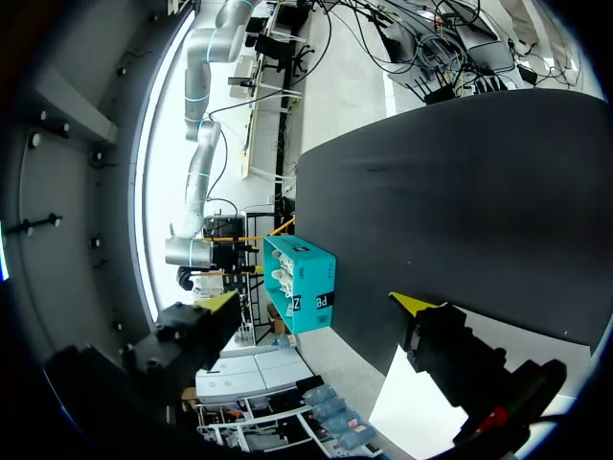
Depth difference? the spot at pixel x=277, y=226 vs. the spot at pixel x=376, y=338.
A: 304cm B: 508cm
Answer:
A: 304cm
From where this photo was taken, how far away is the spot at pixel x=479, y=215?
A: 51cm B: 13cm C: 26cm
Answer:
C: 26cm
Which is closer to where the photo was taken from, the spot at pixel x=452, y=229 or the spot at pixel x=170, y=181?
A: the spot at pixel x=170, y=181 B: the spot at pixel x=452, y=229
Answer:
B: the spot at pixel x=452, y=229
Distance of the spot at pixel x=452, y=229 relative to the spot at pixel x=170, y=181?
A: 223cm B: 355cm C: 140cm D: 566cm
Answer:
B: 355cm
